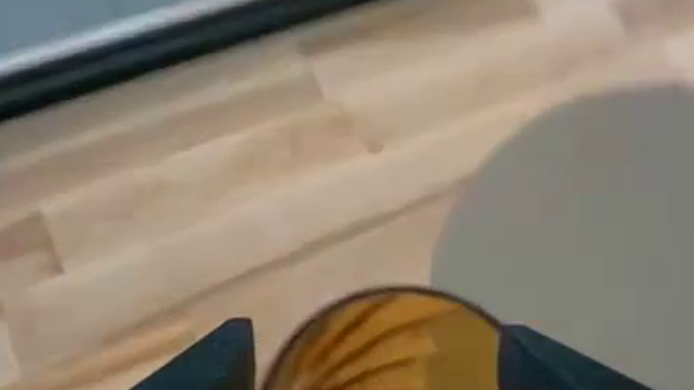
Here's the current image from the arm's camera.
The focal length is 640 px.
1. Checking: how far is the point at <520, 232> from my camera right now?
I'd estimate 386 mm.
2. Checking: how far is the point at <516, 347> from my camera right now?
I'd estimate 96 mm.
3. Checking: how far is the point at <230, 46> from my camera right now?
I'd estimate 404 mm.
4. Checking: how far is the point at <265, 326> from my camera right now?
I'd estimate 339 mm.
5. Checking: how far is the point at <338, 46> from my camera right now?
I'd estimate 419 mm.
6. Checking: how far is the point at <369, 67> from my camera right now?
I'd estimate 416 mm.
